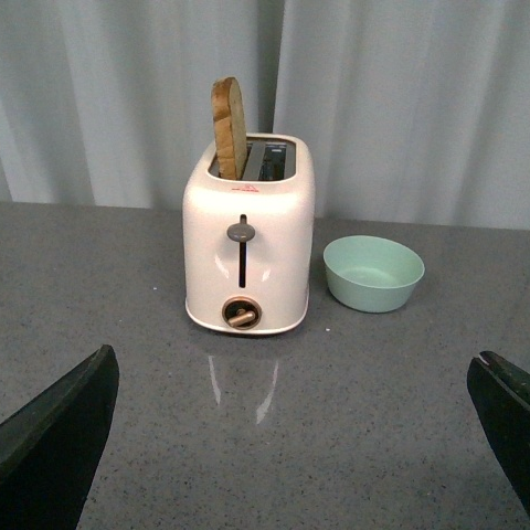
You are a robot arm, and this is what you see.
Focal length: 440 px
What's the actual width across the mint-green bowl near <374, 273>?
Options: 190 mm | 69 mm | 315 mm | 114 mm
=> 114 mm
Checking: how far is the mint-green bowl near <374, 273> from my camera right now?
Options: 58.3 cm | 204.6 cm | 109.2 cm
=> 58.3 cm
